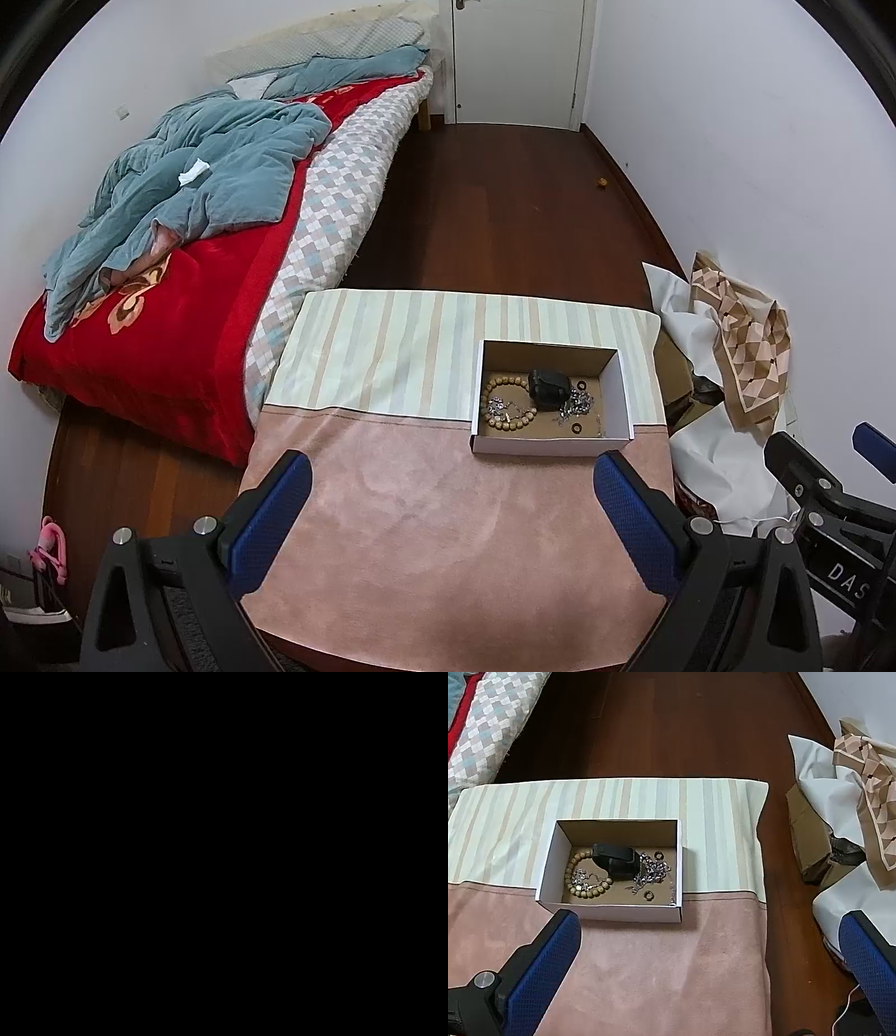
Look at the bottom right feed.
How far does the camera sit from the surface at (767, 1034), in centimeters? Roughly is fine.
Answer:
It's about 34 cm away.
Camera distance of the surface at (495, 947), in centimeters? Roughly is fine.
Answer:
It's about 40 cm away.
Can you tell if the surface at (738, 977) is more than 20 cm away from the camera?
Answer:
Yes.
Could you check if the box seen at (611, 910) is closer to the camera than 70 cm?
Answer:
Yes.
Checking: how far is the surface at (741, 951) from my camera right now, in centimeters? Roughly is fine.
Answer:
The camera is 38 cm from the surface at (741, 951).
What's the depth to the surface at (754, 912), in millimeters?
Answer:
Its depth is about 411 mm.
